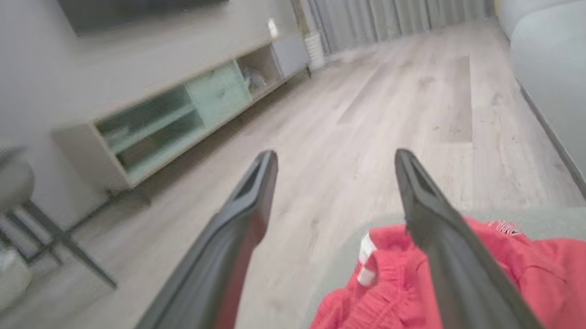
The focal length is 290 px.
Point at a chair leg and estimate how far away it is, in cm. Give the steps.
Position in the image: (61, 236)
Endpoints: (24, 203), (117, 286)
Apparent span = sqrt((117 - 24)^2 + (286 - 203)^2) = 125 px
Actual span ≈ 39.9 cm
Depth = focal length * actual span / apparent span = 290 * 39.9 / 125 = 92.6 cm
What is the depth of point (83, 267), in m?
1.160
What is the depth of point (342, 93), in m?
2.176
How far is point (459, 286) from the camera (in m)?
0.062
